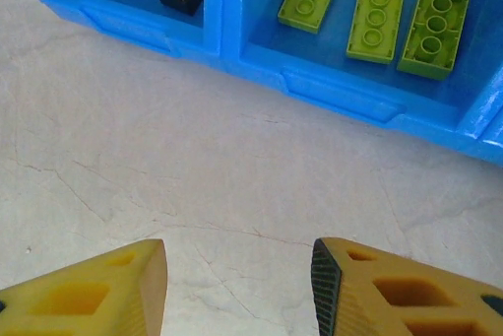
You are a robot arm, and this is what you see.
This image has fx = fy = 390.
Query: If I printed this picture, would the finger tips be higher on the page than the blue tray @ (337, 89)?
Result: no
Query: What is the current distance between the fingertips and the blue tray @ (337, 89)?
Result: approx. 15.6 centimetres
